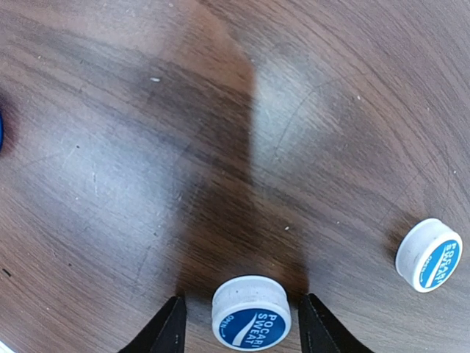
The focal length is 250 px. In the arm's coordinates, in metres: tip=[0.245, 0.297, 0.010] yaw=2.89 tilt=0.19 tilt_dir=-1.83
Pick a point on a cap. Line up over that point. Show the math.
Cap: pixel (429, 250)
Where the gripper would land: (242, 308)
Offset right in the picture ~ 0.073 m
Offset up in the picture ~ 0.027 m
Picture right, in the arm's axes = (cos(yaw), sin(yaw)) = (cos(2.89), sin(2.89)) = (-0.969, 0.249)
Picture up, in the arm's axes = (-sin(yaw), cos(yaw)) = (-0.249, -0.969)
Move = offset right * picture right + offset up * picture up = 0.073 * (-0.969, 0.249) + 0.027 * (-0.249, -0.969) = (-0.077, -0.008) m
Goal = tip + move = (0.245, 0.297) + (-0.077, -0.008) = (0.168, 0.289) m
Distance to move = sqrt((-0.077)**2 + (-0.008)**2) = 0.077 m
Already lined up (within 0.02 m)? 0.077 >= 0.02, so no
